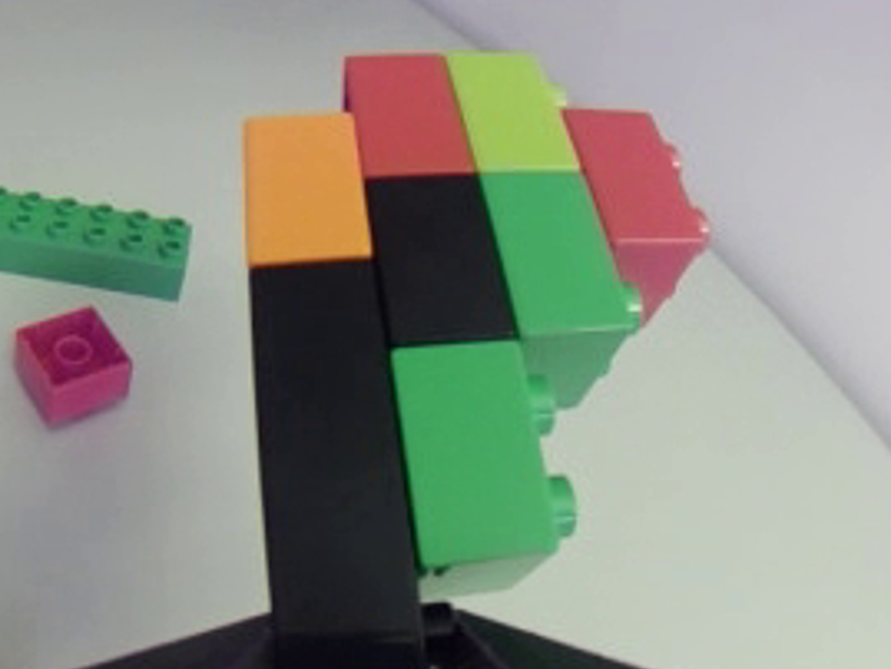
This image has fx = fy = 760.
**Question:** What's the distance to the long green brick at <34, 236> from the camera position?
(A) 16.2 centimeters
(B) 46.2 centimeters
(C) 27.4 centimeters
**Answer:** C

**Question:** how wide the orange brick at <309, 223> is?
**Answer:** 2.1 centimeters

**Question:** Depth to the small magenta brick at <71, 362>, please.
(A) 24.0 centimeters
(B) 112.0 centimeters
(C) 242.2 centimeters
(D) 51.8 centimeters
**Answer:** A

